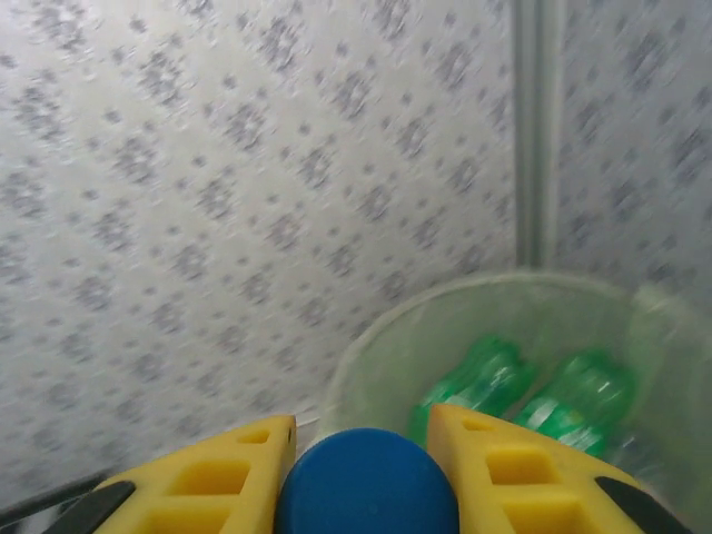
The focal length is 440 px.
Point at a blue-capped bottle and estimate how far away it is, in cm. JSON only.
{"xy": [367, 490], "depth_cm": 6.7}
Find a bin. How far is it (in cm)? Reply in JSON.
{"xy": [384, 346], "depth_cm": 37.0}
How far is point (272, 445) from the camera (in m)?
0.07
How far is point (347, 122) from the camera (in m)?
0.47
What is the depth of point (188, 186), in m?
0.47
